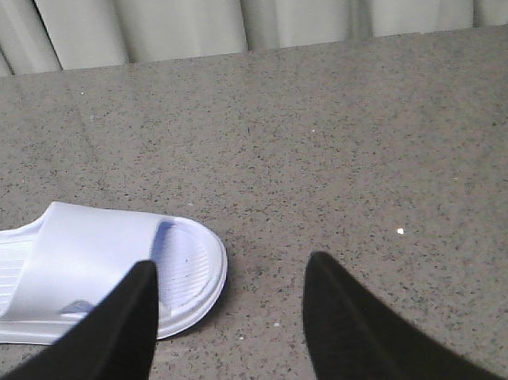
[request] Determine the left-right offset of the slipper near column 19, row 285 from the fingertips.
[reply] Should be 0.127 m to the left.
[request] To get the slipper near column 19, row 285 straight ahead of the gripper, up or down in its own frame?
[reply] It's down.
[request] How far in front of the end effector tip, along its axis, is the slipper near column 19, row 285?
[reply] About 0.134 m along the axis.
